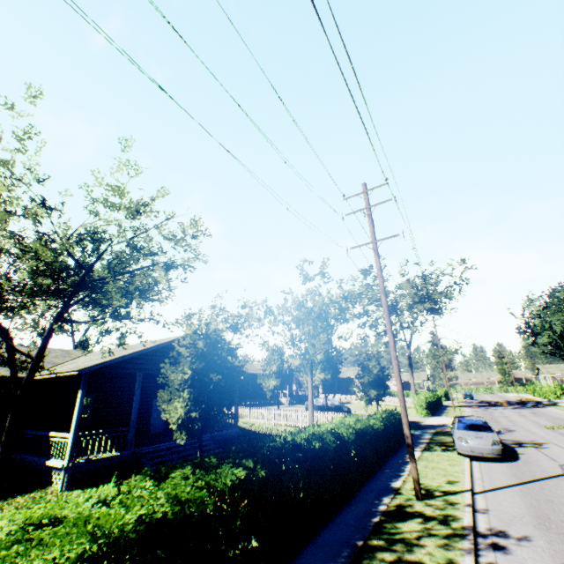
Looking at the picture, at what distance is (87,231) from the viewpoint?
21.4 feet

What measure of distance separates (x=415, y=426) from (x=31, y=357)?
26973mm

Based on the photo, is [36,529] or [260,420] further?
[260,420]

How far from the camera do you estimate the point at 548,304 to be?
32594 millimetres

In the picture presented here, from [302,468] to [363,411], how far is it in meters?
30.4

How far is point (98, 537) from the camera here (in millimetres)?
3363

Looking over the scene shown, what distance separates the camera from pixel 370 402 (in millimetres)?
22734

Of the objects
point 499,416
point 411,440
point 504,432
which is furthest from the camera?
point 499,416

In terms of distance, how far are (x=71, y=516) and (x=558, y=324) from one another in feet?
146

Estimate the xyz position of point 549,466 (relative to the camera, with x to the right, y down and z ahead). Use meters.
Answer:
(11.08, 7.65, 11.69)

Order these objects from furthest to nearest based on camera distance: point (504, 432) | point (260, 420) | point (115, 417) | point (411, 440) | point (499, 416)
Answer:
point (499, 416), point (260, 420), point (504, 432), point (115, 417), point (411, 440)

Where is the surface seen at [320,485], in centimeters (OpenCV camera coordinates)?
(106, 564, 783)

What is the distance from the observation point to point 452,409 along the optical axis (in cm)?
3797

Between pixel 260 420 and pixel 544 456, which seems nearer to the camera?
pixel 544 456

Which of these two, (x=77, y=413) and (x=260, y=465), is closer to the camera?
(x=260, y=465)

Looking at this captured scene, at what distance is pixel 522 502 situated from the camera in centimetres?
838

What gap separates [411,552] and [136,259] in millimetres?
9165

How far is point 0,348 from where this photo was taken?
7.34 m

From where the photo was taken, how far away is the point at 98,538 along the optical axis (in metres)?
3.36

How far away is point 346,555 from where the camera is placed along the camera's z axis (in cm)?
591

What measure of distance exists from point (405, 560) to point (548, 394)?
64.2 metres

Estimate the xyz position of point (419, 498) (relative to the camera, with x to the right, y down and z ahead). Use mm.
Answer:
(4168, 6581, 8578)

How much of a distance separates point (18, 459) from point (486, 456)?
844 inches
